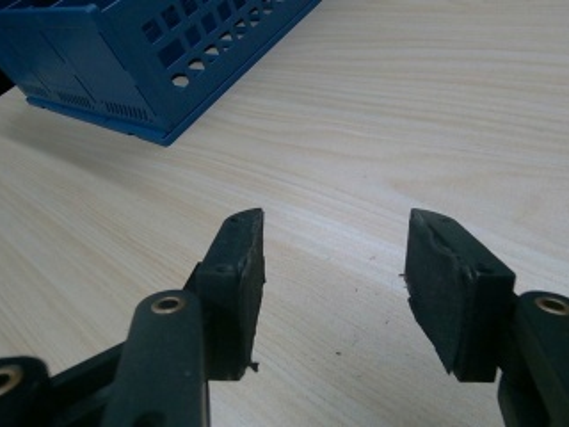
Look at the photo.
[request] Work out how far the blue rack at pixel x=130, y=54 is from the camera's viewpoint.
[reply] 25.2 cm
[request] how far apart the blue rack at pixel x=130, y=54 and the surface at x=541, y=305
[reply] 26.4 cm
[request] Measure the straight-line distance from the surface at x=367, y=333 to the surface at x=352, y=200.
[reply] 7.1 cm
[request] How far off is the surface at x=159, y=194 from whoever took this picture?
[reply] 25.0 cm
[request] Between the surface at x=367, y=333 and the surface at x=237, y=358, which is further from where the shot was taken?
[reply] the surface at x=367, y=333
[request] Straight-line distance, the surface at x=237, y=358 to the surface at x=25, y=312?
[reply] 19.8 cm
